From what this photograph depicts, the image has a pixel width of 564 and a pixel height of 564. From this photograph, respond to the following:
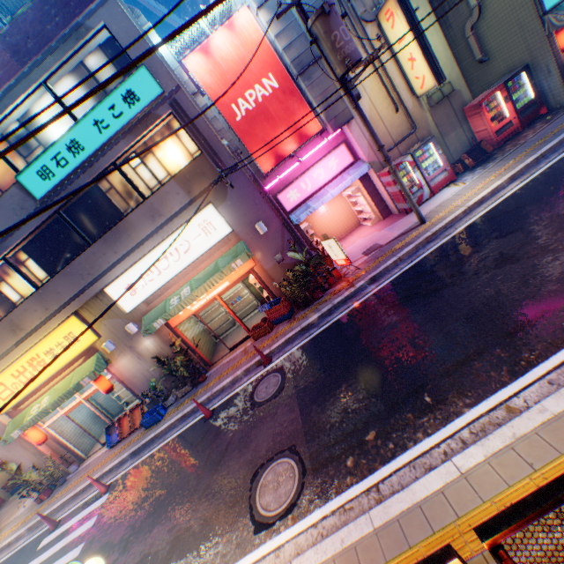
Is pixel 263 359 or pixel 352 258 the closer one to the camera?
pixel 263 359

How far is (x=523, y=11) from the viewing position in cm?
1006

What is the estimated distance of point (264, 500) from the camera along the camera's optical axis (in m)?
5.52

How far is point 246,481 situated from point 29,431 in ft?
38.9

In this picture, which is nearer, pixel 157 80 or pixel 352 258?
pixel 157 80

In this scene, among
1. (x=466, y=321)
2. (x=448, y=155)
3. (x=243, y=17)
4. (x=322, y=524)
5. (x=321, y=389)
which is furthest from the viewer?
(x=448, y=155)

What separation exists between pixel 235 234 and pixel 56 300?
24.0 ft

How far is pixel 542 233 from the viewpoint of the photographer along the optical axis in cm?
653

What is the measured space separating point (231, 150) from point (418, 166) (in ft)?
24.8

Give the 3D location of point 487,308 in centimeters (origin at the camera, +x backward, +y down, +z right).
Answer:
(-579, 55, 423)

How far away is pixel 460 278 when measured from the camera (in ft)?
23.2

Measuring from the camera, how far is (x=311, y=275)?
10.7 m

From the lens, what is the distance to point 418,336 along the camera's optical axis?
6.42 metres

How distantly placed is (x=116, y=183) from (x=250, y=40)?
7.33 meters

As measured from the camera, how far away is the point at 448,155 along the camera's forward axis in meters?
12.5

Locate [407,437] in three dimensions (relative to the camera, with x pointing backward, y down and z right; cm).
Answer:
(-473, 261, 210)

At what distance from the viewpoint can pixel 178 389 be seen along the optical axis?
39.3 feet

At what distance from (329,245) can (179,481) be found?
8694mm

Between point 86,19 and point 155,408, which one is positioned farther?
point 155,408

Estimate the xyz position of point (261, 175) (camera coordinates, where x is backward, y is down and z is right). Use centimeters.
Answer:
(-1253, -472, -92)

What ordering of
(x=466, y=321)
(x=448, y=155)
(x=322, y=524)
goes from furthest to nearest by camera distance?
(x=448, y=155) > (x=466, y=321) > (x=322, y=524)

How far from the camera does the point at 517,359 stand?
181 inches

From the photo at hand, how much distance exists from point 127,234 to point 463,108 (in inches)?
573
